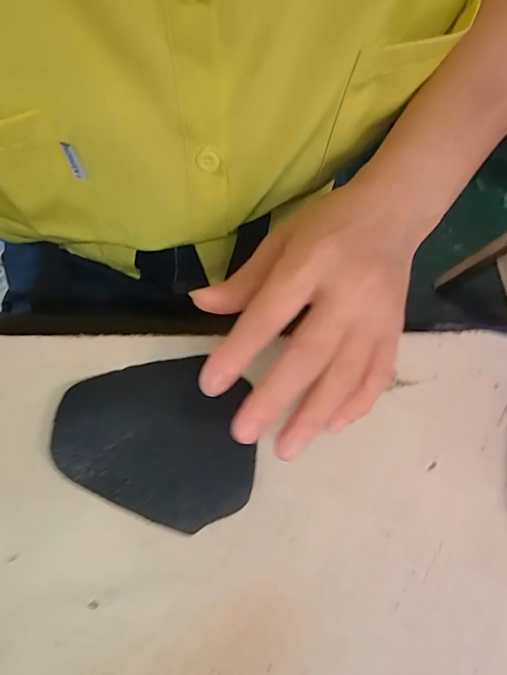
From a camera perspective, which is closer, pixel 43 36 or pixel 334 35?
pixel 43 36

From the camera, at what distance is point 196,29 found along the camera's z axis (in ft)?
0.631

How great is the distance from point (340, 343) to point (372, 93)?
139 mm

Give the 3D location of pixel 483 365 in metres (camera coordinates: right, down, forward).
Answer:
(0.123, 0.017, 0.248)

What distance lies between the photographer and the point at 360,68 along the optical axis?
0.224 m

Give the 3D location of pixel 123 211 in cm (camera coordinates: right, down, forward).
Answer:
(-7.8, -7.4, 25.8)

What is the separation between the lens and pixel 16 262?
0.393 metres

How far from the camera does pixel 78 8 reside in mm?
181

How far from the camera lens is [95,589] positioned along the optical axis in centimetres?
18.5

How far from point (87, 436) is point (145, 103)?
6.57 inches

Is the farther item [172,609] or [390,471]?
[390,471]

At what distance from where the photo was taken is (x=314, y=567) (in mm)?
200

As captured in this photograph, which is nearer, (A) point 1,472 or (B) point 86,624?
(B) point 86,624

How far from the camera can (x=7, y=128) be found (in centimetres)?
20.8

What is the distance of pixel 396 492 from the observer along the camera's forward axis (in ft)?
0.712

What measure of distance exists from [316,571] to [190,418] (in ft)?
0.310

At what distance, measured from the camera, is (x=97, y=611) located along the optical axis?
0.181 metres

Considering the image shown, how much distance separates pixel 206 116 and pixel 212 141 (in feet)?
0.042

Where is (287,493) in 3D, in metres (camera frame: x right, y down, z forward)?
(0.016, 0.078, 0.211)

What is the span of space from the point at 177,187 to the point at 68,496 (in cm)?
17.7

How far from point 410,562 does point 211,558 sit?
93 mm
